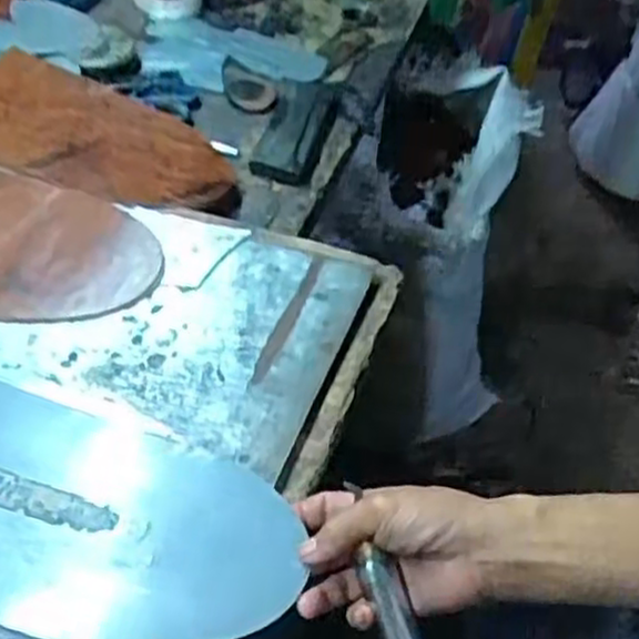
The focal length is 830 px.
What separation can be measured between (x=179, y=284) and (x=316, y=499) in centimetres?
22.8

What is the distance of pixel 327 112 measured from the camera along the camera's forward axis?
35.23 inches

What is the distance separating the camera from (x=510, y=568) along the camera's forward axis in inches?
17.74

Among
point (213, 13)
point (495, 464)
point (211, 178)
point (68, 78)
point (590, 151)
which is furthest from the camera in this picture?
point (590, 151)

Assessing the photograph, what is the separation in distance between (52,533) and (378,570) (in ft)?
0.680

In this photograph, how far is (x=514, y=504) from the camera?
1.542 ft

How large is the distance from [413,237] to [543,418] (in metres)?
0.791

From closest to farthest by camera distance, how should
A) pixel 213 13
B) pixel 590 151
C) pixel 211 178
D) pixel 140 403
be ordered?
pixel 140 403 → pixel 211 178 → pixel 213 13 → pixel 590 151

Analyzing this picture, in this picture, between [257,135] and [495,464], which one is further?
[495,464]

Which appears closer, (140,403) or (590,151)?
(140,403)

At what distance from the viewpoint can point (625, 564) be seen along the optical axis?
434mm

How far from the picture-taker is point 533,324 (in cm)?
194.6

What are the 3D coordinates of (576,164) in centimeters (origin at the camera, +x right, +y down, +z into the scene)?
(65.3, -38.2, 216.6)

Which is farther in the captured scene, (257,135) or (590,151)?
(590,151)

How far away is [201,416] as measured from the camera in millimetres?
585

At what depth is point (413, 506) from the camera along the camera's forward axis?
18.62 inches

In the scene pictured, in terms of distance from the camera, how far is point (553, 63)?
2591 millimetres

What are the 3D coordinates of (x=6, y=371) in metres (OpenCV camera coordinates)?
(-0.228, 0.040, 0.613)

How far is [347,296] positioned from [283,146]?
224 mm

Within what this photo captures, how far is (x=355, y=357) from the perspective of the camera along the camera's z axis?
0.628 metres

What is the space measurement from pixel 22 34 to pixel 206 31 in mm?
208

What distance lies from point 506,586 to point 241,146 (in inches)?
20.55

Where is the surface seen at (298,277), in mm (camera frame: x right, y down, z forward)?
(-16, -30, 671)
